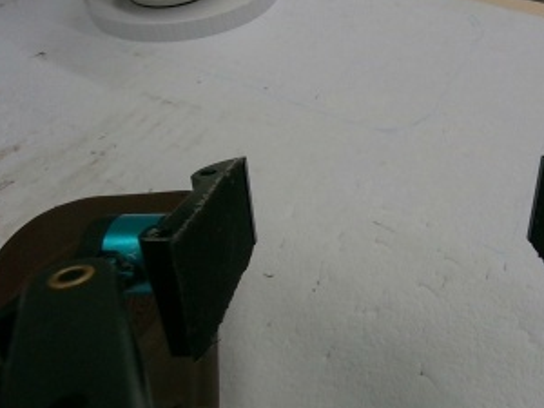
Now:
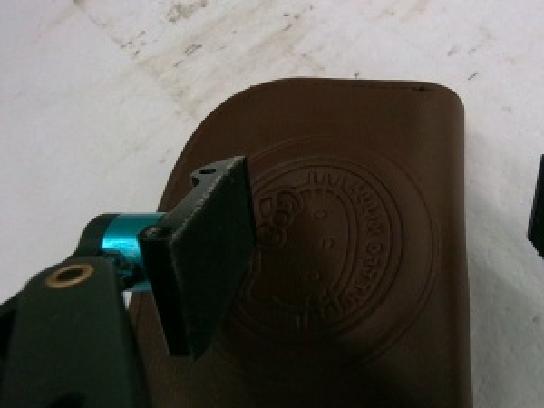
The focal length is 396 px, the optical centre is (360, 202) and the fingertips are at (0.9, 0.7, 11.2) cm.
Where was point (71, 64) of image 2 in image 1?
out of view
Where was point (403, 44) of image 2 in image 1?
[185, 166]
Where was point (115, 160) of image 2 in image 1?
out of view
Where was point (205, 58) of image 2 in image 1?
[18, 191]
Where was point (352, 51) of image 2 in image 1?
[147, 174]
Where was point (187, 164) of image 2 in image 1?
out of view
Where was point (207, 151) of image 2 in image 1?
[21, 254]
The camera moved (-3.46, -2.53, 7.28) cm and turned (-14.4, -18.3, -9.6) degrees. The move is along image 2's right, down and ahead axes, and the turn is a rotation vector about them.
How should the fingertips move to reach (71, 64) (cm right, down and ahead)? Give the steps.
In image 1: out of view, so can't triangulate
Estimated depth ≈ 19.5 cm
Right of the camera ≈ -14.4 cm
Down from the camera ≈ -6.9 cm
From the fingertips = (right, down, depth) - fingertips = (-14.4, -6.9, 19.5) - (0.9, 0.7, 11.2) = (-15.3, -7.6, 8.3) cm
Between the fingers? no
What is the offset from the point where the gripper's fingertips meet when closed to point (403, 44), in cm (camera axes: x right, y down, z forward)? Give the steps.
In image 1: (185, 166)
Lens distortion: small
Without the rotation = (185, 166) rotated by (14.4, 18.3, 9.6) degrees = (332, 50)
Shift in x = 332 - 403 = -71 px
Pixels from centre = 332 - 360 = -28 px
Depth = (focal length × move right - pixels from centre × move ahead) / shift = (396 × (-3.46) - (-28) × 7.28) / (-71) = (-1370.16 - (-203.84)) / (-71) = -1166.32 / (-71) = 16.4 cm
Right of the camera = (x - centre x) × depth / focal length = (403 - 360) × 16.4 / 396 = 1.8 cm
Down from the camera = (y - centre y) × depth / focal length = (44 - 202) × 16.4 / 396 = -6.5 cm
From the fingertips = (right, down, depth) - fingertips = (1.8, -6.5, 16.4) - (0.9, 0.7, 11.2) = (0.9, -7.2, 5.2) cm
Between the fingers? no
